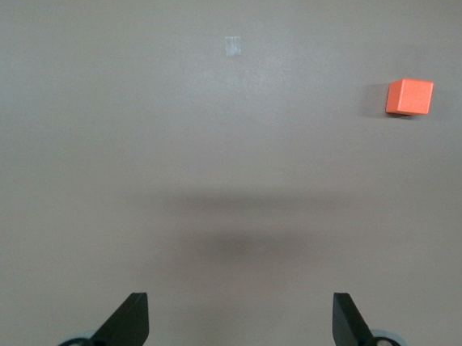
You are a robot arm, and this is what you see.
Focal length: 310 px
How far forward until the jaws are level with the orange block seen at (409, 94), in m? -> 0.331 m
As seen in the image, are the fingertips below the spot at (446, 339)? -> No
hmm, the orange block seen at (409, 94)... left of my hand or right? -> Right
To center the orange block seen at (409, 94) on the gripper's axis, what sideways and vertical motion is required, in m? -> Right 0.236 m, up 0.167 m
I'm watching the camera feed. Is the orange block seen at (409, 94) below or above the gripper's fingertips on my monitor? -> Above
